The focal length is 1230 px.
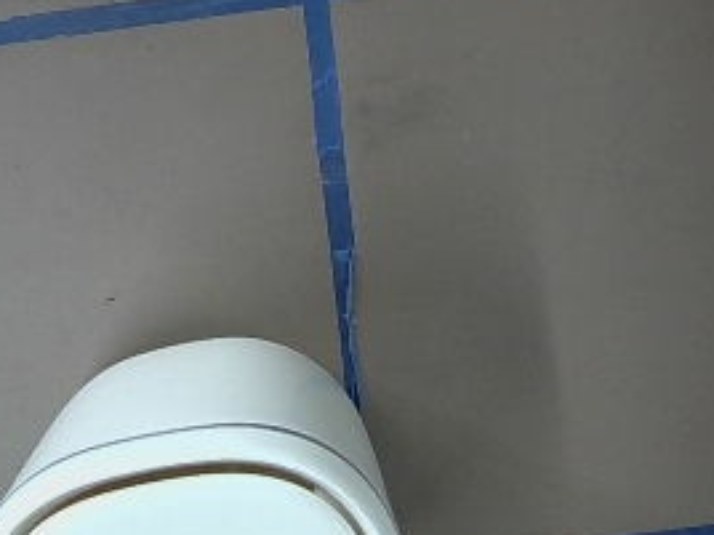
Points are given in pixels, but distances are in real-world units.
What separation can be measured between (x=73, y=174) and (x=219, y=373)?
0.102 metres

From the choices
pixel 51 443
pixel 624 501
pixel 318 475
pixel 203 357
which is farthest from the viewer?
pixel 624 501

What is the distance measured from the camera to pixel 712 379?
0.502 m

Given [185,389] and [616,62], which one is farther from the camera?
[616,62]

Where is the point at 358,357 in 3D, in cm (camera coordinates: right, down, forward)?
(0.0, 3.6, 49.1)

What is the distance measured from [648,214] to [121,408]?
218 mm

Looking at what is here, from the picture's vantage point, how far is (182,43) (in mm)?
457

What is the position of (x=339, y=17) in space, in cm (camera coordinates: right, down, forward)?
(-0.6, -9.4, 45.9)

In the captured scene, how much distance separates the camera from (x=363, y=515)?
1.189ft

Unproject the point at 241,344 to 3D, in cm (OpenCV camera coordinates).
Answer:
(-4.4, 2.9, 46.8)

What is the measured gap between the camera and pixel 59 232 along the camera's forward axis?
1.546ft

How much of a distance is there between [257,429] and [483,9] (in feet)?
0.620

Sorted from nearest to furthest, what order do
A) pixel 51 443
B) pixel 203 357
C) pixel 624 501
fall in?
pixel 51 443, pixel 203 357, pixel 624 501

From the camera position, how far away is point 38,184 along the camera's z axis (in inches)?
18.35

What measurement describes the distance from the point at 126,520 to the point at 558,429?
0.210 m

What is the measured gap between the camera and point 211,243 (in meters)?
0.476

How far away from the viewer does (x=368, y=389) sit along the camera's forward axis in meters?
0.495

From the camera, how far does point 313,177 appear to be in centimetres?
47.3

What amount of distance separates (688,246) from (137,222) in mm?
215

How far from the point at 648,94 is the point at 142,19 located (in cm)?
19.4

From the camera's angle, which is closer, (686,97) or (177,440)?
(177,440)

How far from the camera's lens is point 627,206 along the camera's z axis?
1.586ft

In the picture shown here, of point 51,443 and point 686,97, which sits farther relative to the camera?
point 686,97
